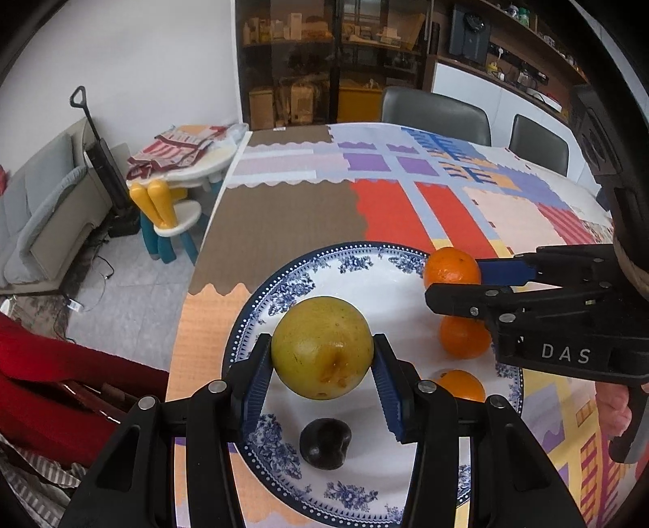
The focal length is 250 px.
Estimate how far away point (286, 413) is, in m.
0.13
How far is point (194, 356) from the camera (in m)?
0.16
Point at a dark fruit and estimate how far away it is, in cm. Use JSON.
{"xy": [325, 444], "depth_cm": 10.4}
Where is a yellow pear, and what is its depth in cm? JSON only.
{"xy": [323, 347], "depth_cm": 8.9}
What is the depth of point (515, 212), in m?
0.30
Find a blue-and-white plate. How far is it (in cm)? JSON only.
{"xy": [357, 260], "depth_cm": 20.8}
